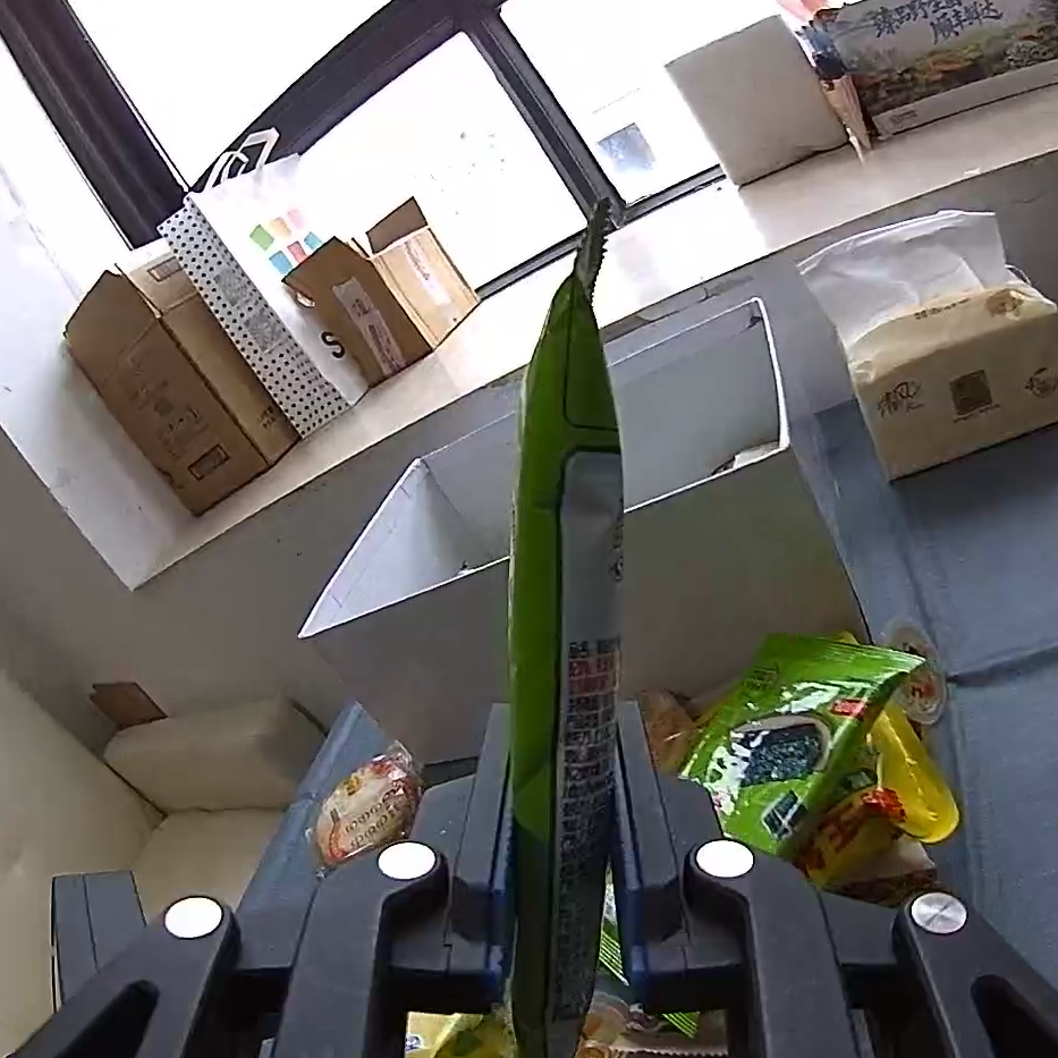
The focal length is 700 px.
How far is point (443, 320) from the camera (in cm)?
97.6
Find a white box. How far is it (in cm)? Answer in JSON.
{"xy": [729, 557], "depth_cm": 28.8}
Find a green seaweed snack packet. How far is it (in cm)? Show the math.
Location: (572, 501)
Edges: (509, 656), (619, 658)
Span in pixels = √((619 − 509)² + (658 − 656)²) = 110 px
Physical span ≈ 1.3 cm
Distance from the camera = focal length × physical span ÷ span in pixels = 700 × 1.3 ÷ 110 = 8.3 cm
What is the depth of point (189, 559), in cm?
82.9
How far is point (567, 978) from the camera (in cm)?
8.9
